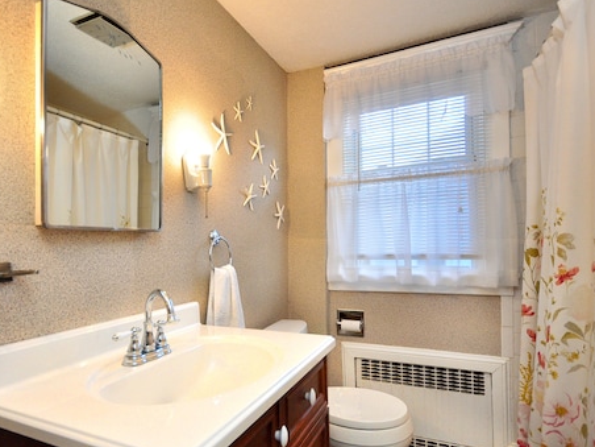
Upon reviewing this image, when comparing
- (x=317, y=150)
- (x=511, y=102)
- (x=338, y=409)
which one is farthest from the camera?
(x=317, y=150)

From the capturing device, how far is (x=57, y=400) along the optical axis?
0.72m

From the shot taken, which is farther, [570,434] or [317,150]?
[317,150]

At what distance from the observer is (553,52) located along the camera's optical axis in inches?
60.6

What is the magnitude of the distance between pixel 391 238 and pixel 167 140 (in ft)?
4.48

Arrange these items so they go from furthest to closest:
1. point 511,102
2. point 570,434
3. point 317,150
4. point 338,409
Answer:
point 317,150, point 511,102, point 338,409, point 570,434

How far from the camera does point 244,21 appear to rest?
1932 mm

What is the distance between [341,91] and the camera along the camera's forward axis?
93.0 inches

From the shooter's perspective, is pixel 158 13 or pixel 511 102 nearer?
pixel 158 13

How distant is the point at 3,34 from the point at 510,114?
7.13ft

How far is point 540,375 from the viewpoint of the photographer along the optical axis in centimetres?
146

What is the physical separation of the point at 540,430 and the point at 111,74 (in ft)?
6.02

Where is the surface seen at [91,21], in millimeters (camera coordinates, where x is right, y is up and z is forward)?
(-607, 590, 1056)

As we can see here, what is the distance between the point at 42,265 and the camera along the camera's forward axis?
0.90 m

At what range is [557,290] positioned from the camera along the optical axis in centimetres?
127

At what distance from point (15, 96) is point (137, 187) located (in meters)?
0.42

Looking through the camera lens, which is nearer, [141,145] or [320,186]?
[141,145]

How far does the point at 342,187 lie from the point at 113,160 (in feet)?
4.86

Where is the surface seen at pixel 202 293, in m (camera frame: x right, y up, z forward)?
(-0.40, -0.29, 1.53)

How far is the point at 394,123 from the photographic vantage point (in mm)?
2247

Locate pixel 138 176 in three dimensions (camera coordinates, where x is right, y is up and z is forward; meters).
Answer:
(-0.53, 0.16, 1.20)

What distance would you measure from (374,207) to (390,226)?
0.14m

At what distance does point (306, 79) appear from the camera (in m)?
2.48
